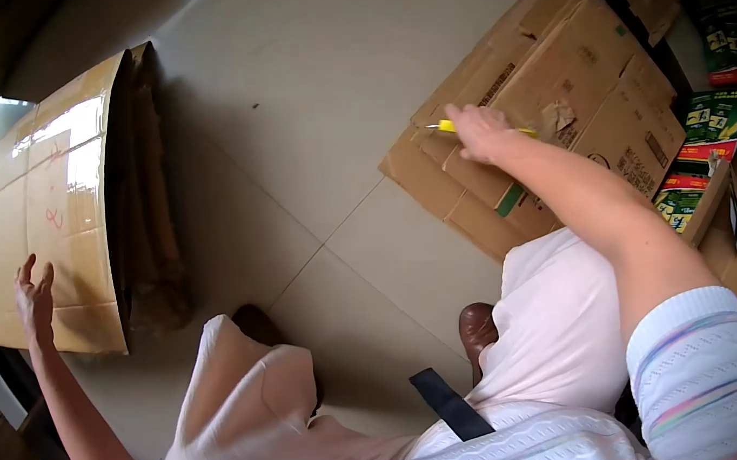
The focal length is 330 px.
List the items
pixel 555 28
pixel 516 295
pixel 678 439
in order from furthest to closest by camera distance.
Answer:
pixel 555 28 → pixel 516 295 → pixel 678 439

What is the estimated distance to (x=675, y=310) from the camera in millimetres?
125

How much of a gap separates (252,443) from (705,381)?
31.8 centimetres

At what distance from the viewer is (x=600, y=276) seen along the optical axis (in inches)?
10.17

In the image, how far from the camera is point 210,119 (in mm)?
499

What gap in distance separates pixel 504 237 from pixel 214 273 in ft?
1.695

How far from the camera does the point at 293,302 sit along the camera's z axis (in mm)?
576

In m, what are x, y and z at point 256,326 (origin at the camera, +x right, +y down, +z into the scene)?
(-0.211, 0.173, 0.571)

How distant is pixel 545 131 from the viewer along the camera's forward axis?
48.8 centimetres

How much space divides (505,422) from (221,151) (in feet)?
1.831

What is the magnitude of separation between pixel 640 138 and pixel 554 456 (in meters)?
0.644

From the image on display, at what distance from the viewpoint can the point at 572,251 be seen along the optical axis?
0.943 feet

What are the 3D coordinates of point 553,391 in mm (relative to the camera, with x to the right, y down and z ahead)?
(193, 175, 287)

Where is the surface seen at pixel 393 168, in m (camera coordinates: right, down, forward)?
(0.038, -0.100, 0.533)

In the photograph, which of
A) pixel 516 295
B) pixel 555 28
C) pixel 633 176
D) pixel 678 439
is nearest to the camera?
pixel 678 439

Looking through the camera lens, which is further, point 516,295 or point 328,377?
point 328,377

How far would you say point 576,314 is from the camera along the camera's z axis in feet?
0.884

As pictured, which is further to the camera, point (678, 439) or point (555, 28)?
point (555, 28)

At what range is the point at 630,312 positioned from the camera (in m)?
0.167

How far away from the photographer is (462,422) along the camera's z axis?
295 millimetres

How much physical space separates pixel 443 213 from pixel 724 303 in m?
0.462

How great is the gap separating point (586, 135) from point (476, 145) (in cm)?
28.3
